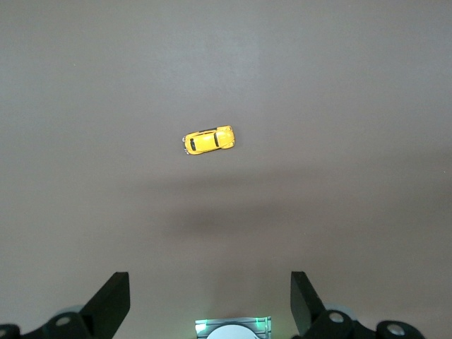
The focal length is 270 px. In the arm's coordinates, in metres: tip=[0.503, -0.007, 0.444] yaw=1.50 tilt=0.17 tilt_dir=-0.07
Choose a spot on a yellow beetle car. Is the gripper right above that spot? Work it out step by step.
Yellow beetle car: at (198, 143)
Spot straight below the gripper: (223, 149)
Offset right in the picture ≈ -0.049 m
Offset up in the picture ≈ 0.018 m
Picture right, in the arm's axes = (cos(yaw), sin(yaw)) = (cos(1.50), sin(1.50)) = (0.071, 0.997)
Picture up, in the arm's axes = (-sin(yaw), cos(yaw)) = (-0.997, 0.071)
Move = offset right × picture right + offset up × picture up = -0.049 × (0.071, 0.997) + 0.018 × (-0.997, 0.071) = (-0.021, -0.048) m
Goal = tip + move = (0.503, -0.007) + (-0.021, -0.048) = (0.482, -0.055) m
Length of the move = √((-0.021)² + (-0.048)²) = 0.052 m
Lined up (within 0.02 m)? 0.052 ≥ 0.02, so no
